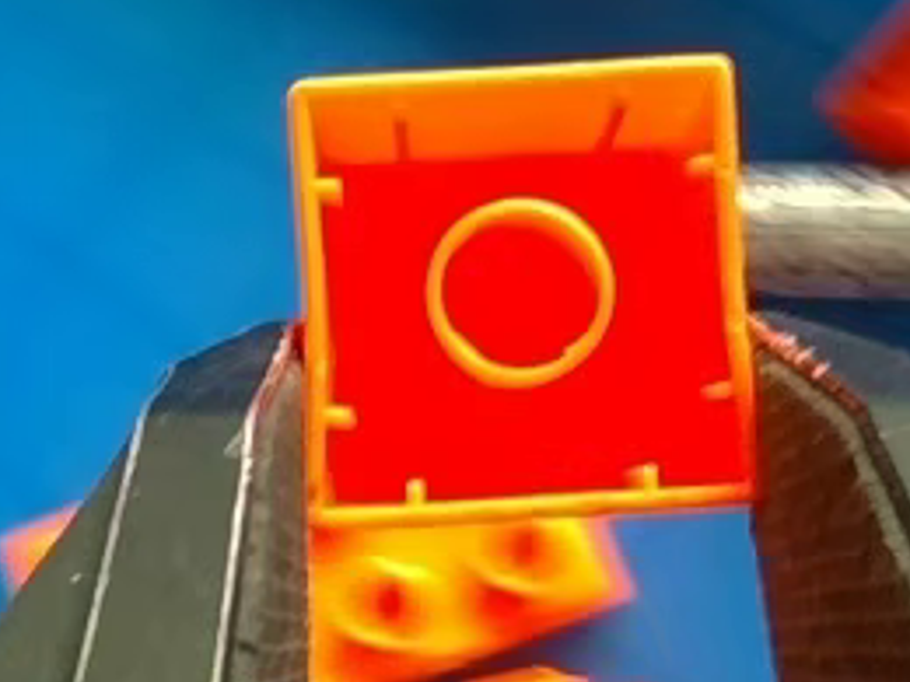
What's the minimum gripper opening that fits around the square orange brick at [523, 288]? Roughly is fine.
Something like 3 centimeters.

